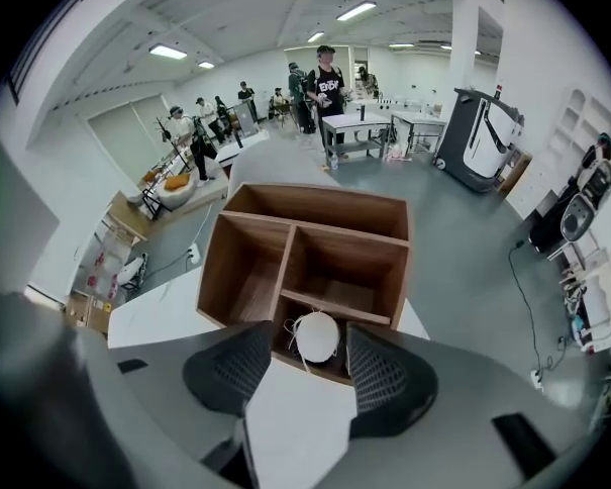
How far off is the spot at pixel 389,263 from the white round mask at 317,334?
Approx. 3.5 inches

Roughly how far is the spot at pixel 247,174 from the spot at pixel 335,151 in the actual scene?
Approx. 58.8 inches

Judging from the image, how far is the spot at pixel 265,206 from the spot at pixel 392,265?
Approx. 6.7 inches

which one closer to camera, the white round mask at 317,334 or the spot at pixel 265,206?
The white round mask at 317,334

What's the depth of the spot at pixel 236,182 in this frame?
Approx. 19.9 inches

